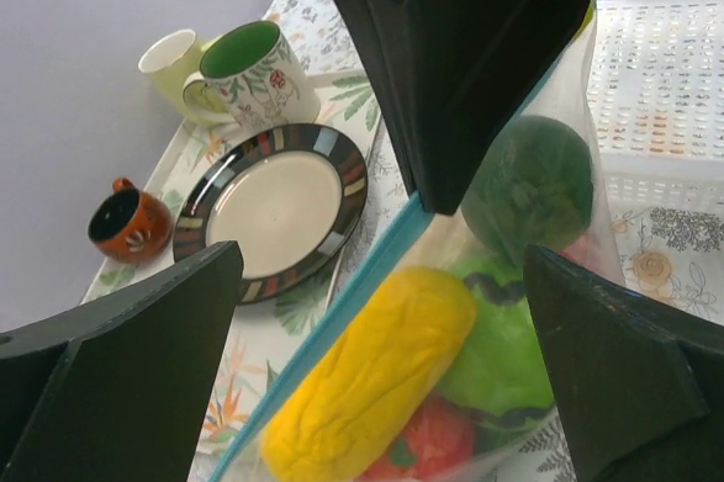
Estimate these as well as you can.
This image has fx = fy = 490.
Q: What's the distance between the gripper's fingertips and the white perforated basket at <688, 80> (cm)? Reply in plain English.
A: The distance from the fingertips to the white perforated basket at <688, 80> is 44.6 cm.
